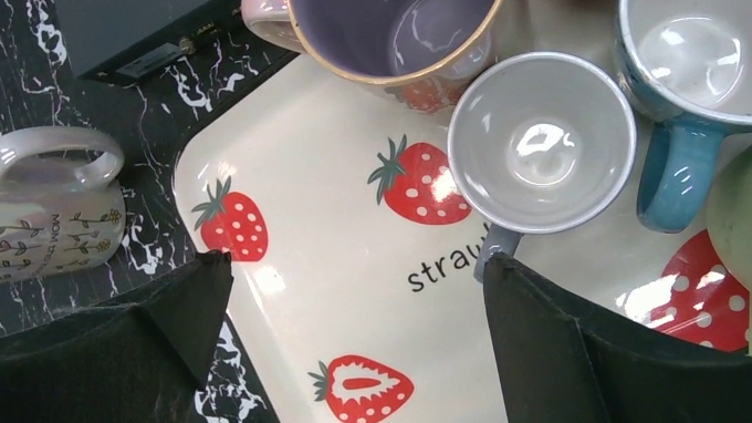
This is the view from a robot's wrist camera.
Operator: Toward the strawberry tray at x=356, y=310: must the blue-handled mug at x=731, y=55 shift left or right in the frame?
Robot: Left.
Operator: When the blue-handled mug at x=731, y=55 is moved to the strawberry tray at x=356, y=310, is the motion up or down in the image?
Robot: Down.
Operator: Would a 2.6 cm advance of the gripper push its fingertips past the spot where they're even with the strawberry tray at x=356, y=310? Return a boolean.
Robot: False
